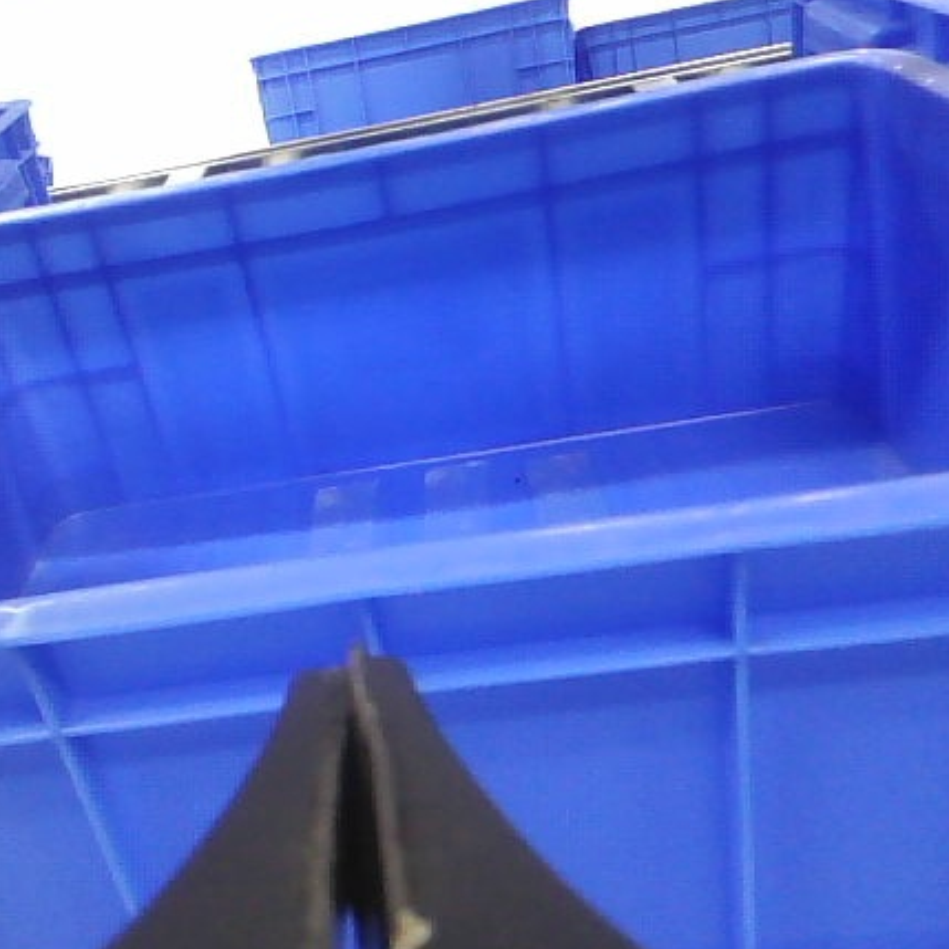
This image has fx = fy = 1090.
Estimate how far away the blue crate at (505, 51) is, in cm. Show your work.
Physical size ≈ 41.9 cm
Opposite edges: (262, 101), (572, 37)
Size in the image = √((572 - 262)² + (101 - 37)²) = 317 px
Distance from the camera = focal length · physical size / size in the image = 1090 · 41.9 / 317 = 144.1 cm
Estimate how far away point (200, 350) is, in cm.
52.3
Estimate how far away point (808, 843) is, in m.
0.237
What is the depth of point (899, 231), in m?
0.437
